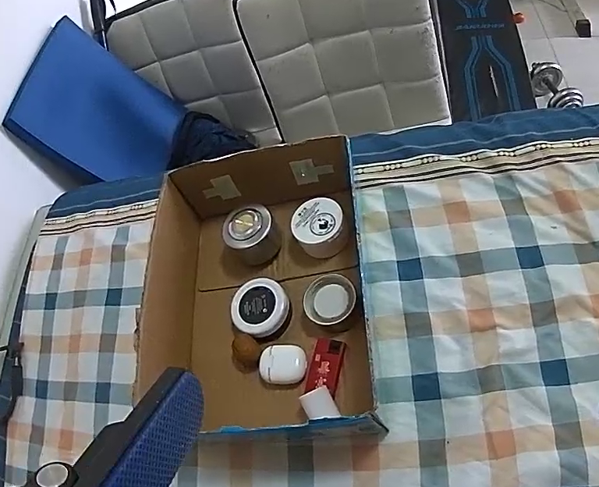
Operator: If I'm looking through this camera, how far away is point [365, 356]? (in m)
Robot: Roughly 0.536 meters.
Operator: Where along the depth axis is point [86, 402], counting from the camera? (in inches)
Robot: Roughly 24.8 inches.
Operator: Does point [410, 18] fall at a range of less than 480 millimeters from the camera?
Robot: No.
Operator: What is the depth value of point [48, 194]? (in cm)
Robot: Roughly 97.7 centimeters.
